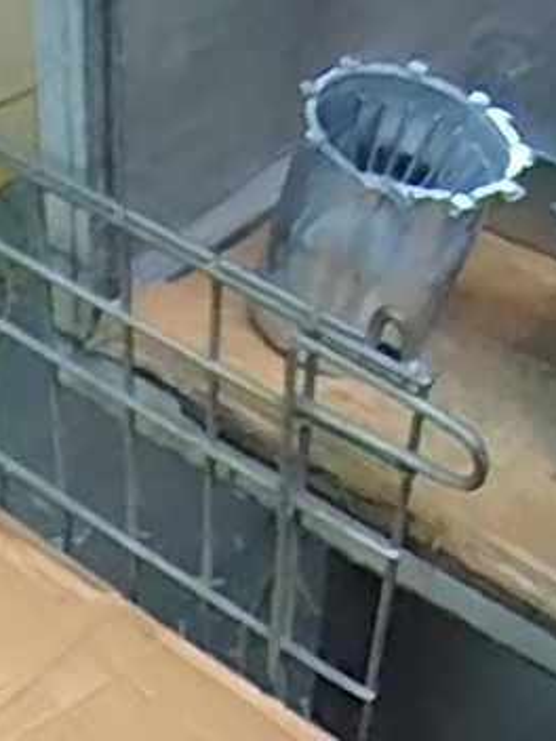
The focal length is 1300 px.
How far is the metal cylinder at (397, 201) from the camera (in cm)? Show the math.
Opposite edges: (441, 78), (328, 313)
Real span ≈ 11.9 cm
Span in pixels = √((441 − 328)² + (313 − 78)²) = 261 px
Depth = focal length × real span ÷ span in pixels = 1300 × 11.9 ÷ 261 = 59.3 cm
